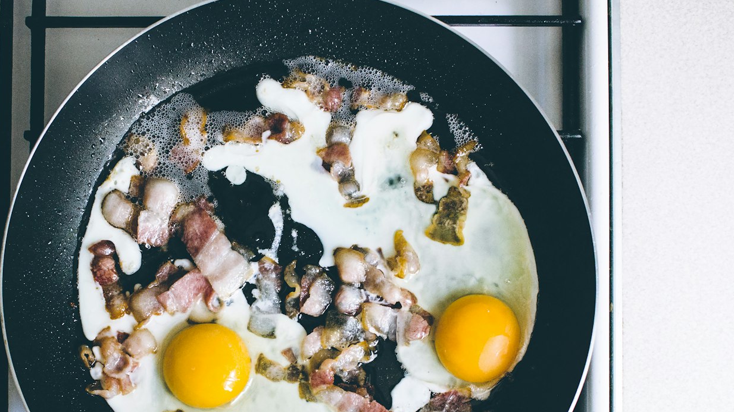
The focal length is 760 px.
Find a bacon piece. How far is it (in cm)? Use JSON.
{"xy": [214, 252], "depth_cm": 36.4}
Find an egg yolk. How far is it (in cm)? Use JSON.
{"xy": [206, 365], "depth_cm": 35.1}
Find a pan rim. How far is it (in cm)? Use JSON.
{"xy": [2, 295], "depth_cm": 34.2}
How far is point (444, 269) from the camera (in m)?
0.365
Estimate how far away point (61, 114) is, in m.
0.355
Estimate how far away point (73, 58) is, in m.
0.365
